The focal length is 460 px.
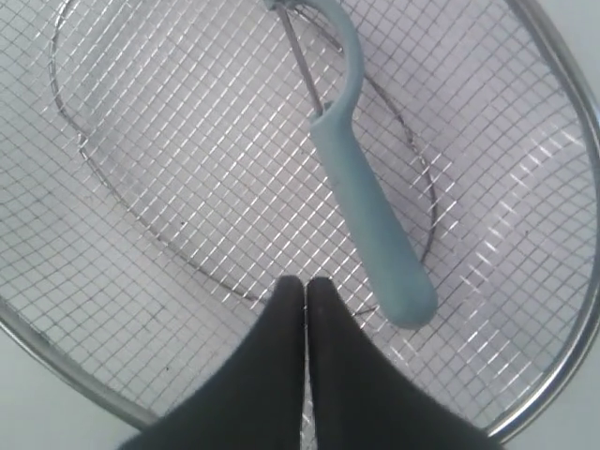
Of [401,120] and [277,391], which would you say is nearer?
[277,391]

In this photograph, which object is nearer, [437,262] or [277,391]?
[277,391]

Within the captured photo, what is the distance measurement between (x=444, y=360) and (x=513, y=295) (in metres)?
0.043

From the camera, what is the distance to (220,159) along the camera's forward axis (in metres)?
0.228

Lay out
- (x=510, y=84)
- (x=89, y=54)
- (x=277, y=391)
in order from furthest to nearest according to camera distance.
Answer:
(x=89, y=54) > (x=510, y=84) > (x=277, y=391)

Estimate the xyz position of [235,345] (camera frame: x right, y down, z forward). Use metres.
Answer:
(-0.031, 0.069, 0.229)

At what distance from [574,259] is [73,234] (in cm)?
24.0

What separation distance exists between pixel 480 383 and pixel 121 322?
176 mm

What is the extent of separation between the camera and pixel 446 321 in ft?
0.708

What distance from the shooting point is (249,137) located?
226mm

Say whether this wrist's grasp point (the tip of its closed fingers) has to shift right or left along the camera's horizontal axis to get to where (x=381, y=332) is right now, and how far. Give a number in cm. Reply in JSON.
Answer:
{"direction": "right", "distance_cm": 3.7}

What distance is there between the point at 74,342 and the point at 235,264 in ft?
0.310

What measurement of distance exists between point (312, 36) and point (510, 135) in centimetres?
10.2

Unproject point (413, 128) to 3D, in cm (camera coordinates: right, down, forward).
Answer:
(5.3, -3.5, 21.6)

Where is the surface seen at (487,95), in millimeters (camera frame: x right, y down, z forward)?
(85, -49, 210)

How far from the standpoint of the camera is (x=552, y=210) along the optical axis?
0.684 feet

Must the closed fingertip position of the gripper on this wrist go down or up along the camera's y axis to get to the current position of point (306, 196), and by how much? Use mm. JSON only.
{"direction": "up", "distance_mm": 38}

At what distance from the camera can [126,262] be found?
23.5 cm

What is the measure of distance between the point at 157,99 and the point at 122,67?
0.025 metres

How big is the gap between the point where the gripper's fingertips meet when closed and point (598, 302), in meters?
0.100

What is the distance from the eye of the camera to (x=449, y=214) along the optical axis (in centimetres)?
21.4

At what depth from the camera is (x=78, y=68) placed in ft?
0.778

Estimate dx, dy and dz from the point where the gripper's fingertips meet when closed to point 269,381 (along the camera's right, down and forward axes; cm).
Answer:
(-0.6, -0.6, -4.7)

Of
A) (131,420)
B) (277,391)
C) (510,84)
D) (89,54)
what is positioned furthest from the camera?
(89,54)

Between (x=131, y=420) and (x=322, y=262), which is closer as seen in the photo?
(x=131, y=420)

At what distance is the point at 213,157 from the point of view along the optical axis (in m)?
0.229

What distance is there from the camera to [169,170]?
0.231 metres
